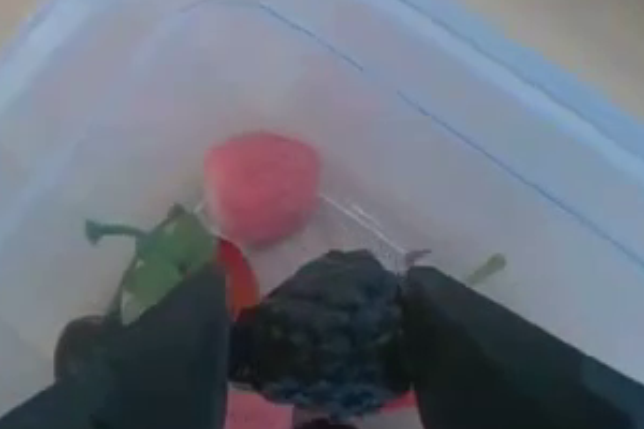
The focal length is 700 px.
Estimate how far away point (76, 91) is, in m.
0.126
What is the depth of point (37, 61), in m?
0.117
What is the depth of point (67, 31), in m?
0.118
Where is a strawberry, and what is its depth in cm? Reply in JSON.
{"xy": [262, 170], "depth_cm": 17.3}
